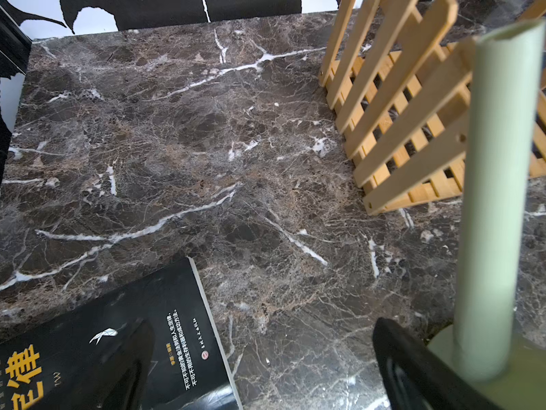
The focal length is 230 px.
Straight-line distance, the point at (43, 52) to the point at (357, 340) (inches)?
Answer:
~22.0 inches
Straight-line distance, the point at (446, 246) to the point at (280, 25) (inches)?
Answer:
~15.1 inches
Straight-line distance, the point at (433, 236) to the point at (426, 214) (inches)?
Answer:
~1.0 inches
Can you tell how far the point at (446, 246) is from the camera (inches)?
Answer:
~10.8 inches
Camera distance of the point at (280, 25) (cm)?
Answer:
~37.2 centimeters
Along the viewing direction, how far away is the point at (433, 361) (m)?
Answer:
~0.073 meters
